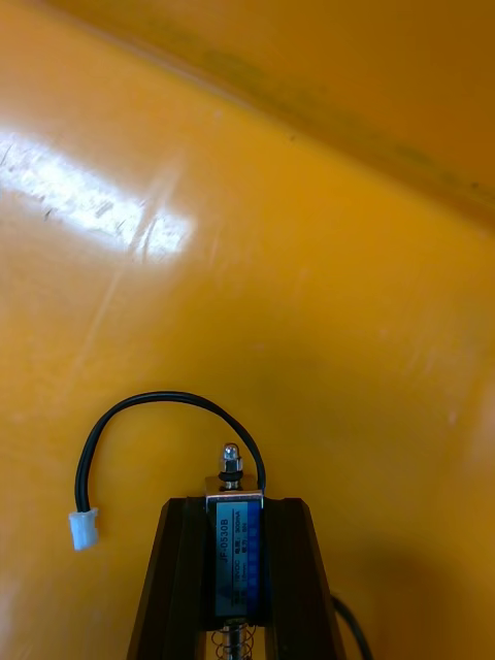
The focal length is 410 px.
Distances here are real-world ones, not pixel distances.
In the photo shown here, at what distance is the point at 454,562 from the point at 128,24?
172mm

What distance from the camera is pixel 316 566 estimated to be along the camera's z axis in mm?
77

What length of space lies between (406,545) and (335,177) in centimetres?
10.4

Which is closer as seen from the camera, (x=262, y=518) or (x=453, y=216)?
(x=262, y=518)

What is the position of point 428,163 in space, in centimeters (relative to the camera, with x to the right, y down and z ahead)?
(5.3, -4.4, 11.2)

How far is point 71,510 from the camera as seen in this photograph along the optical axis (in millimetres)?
102

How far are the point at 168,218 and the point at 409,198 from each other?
0.225 ft

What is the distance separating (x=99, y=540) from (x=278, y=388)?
0.197ft

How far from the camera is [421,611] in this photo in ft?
0.37

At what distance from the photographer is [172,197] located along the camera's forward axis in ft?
0.35

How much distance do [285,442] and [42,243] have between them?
8.2 cm

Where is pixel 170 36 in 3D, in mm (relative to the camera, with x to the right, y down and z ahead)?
(-18, -74, 105)

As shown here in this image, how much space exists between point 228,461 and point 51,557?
0.168ft

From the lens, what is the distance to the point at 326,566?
0.357 ft

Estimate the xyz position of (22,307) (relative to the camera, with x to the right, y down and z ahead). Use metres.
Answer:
(-0.055, -0.003, 0.102)

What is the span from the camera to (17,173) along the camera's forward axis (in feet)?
0.34

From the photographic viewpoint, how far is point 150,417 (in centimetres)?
10.5

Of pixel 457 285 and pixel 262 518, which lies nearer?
pixel 262 518

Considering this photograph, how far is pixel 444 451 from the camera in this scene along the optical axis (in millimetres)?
114

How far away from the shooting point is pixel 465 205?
116 mm
